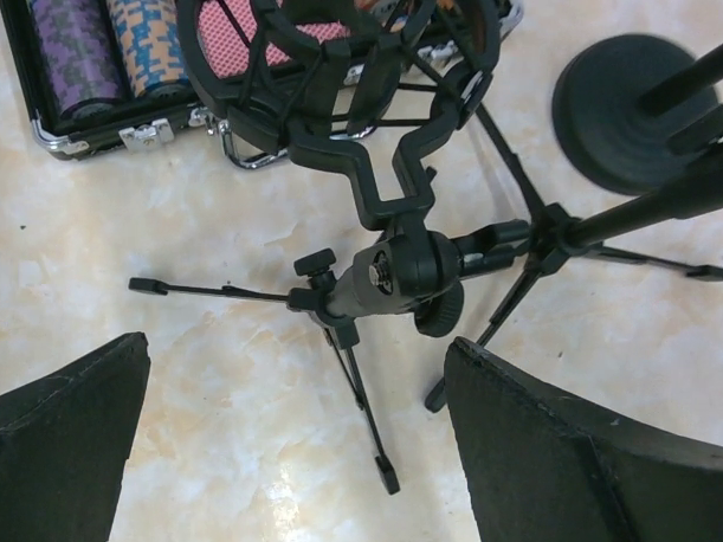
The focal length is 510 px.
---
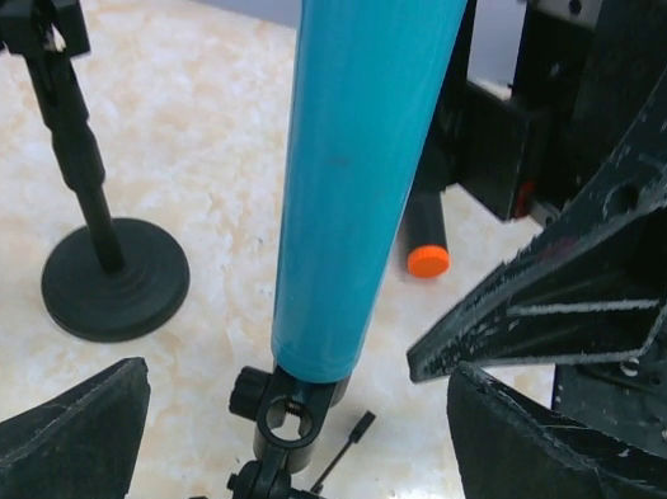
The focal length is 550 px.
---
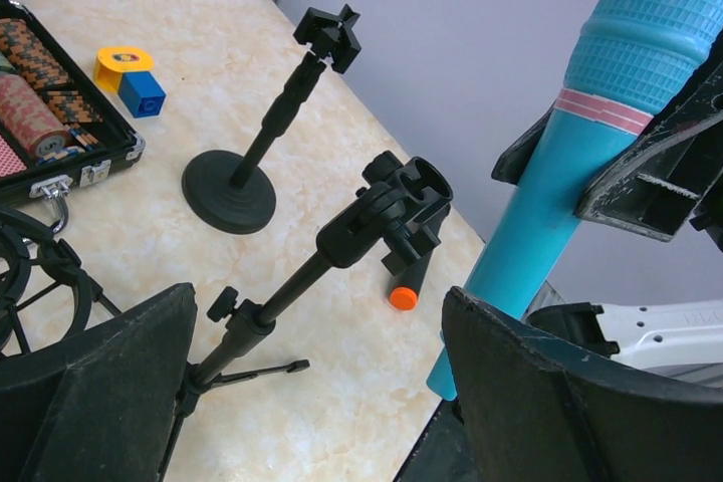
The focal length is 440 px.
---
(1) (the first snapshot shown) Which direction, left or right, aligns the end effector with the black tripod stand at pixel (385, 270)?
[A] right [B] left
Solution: [A]
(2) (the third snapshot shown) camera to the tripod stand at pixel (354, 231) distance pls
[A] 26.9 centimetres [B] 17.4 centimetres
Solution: [B]
